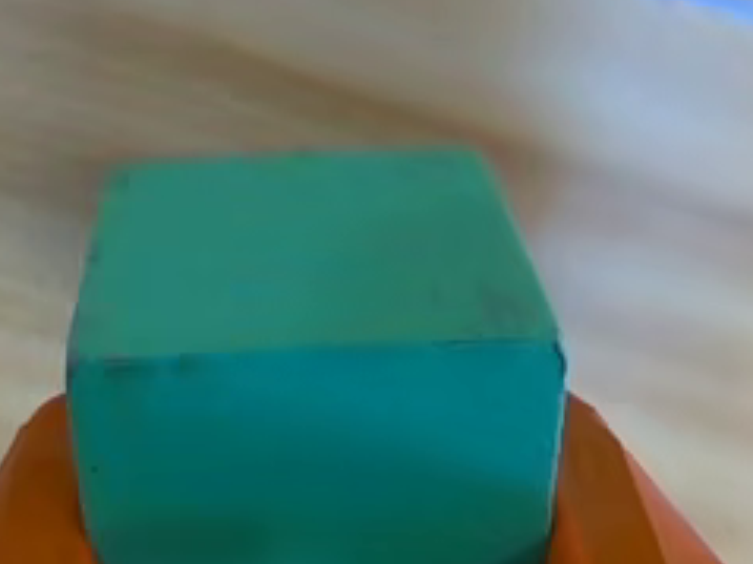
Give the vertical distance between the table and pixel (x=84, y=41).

0.0 cm

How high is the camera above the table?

14.2 cm

